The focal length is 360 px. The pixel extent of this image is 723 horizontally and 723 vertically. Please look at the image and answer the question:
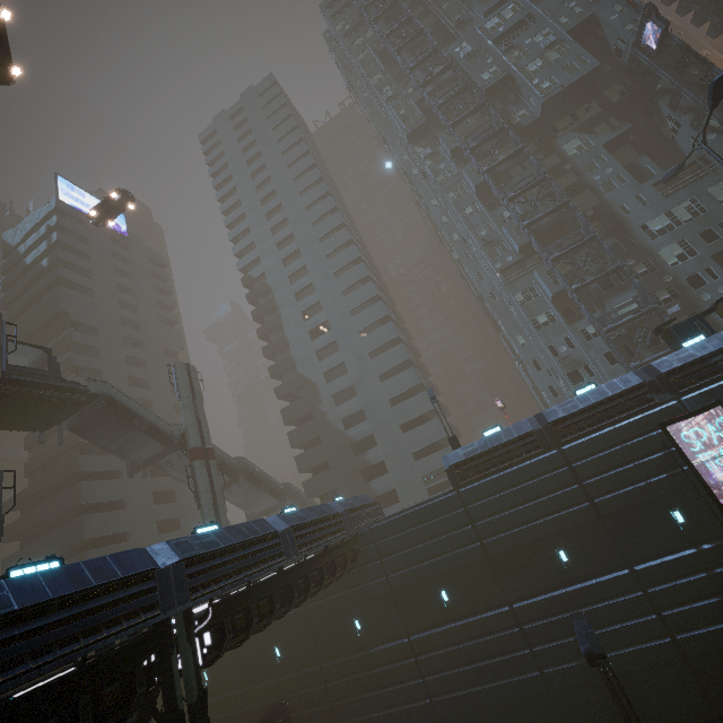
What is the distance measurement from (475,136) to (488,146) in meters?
2.93

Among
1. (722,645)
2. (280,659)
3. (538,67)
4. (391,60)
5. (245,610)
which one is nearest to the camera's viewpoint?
(245,610)

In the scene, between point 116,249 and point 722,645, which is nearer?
point 722,645

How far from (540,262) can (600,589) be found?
29544 mm

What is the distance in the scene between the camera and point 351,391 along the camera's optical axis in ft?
135

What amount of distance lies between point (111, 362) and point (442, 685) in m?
45.4

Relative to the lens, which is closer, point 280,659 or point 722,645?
point 722,645

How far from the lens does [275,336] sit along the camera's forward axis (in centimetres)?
4772

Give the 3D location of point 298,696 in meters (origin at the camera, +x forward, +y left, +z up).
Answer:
(21.69, 3.76, -20.09)

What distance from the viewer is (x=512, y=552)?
19.3 metres

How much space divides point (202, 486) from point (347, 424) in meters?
16.7

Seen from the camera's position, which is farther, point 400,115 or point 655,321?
point 400,115

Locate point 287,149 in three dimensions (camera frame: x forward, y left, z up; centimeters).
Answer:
(5484, 1123, 3214)

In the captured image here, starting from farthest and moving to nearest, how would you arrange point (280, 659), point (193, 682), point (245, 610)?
point (280, 659) > point (245, 610) > point (193, 682)

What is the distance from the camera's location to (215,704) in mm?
23656

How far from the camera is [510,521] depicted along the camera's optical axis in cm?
1945

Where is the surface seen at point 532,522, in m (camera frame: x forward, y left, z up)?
(19.11, -9.05, -8.51)

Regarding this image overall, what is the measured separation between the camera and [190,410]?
30188mm

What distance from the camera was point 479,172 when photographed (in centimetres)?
3866

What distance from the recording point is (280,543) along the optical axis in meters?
15.7

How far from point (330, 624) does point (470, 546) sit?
10106 mm

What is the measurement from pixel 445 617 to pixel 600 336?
25.0 metres

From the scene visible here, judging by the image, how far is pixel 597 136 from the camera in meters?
36.7
